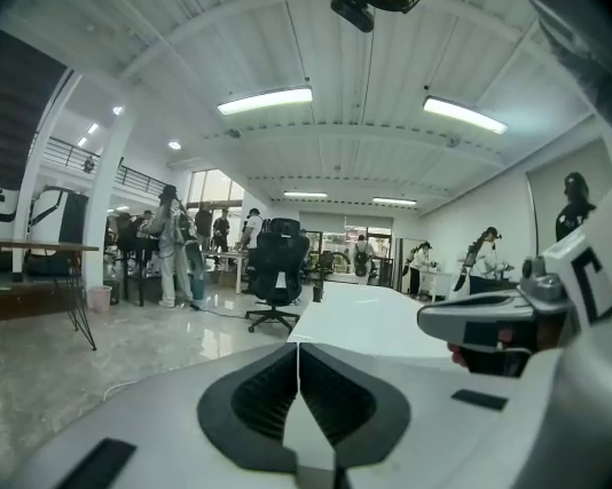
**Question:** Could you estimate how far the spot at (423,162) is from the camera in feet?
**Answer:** 9.6 feet

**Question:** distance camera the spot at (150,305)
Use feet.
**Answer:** 5.5 feet

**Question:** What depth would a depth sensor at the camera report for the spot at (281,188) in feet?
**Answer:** 16.2 feet

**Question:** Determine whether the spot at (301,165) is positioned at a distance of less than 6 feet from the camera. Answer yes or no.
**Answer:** no

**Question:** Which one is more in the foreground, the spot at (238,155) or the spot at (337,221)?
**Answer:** the spot at (238,155)

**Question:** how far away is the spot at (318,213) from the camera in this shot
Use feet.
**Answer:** 17.7 feet

